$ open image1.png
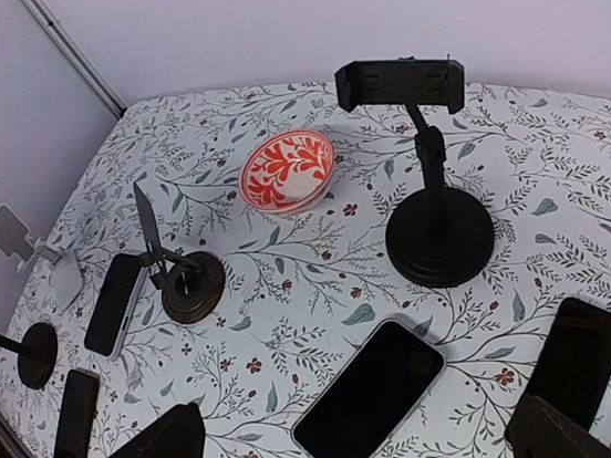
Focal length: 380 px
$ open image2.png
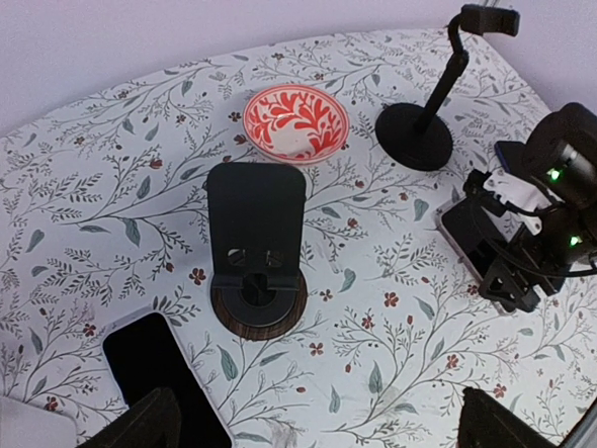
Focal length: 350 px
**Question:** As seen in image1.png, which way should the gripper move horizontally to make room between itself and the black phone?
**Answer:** left

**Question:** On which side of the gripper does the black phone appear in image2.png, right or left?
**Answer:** left

